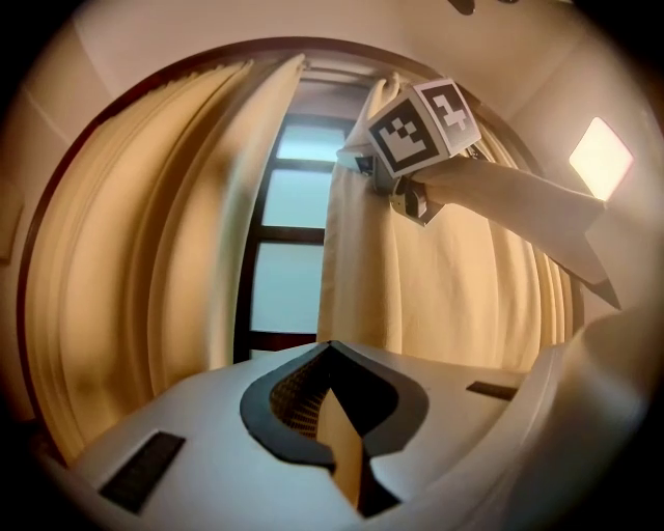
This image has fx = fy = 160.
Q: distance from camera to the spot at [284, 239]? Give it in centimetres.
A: 38.7
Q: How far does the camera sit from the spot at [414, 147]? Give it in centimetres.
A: 10.7
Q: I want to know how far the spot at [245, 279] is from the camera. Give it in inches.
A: 13.6
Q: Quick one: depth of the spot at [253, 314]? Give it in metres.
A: 0.337
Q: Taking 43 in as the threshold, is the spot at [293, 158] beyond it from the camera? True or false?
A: False.
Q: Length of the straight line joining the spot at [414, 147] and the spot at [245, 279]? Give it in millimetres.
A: 387
